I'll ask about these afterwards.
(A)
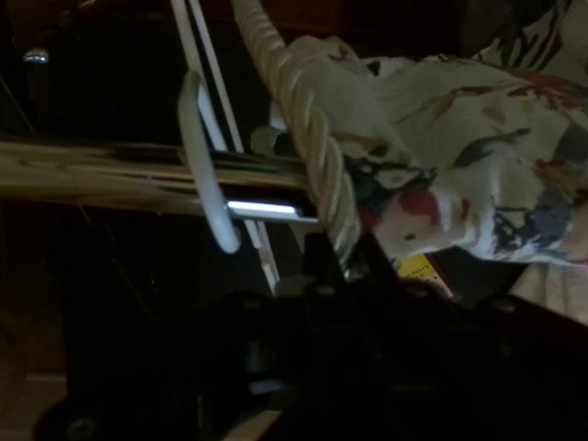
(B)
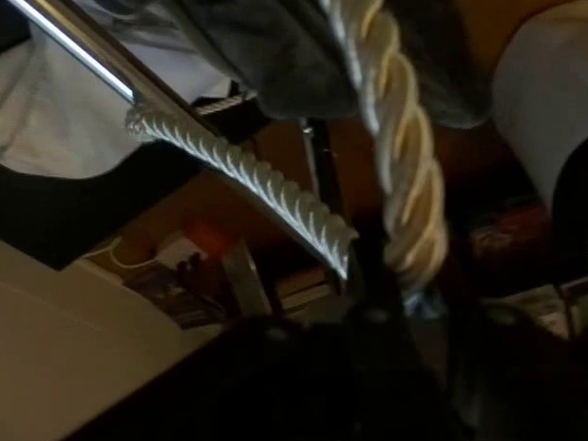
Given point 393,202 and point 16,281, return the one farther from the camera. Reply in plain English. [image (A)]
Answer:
Of point 393,202 and point 16,281, the more remote from the camera is point 16,281.
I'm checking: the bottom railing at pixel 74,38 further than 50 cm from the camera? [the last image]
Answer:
no
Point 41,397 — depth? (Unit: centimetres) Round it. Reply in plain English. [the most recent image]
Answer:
Judging by eye, point 41,397 is 141 cm from the camera.
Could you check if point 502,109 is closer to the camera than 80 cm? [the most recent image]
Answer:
no
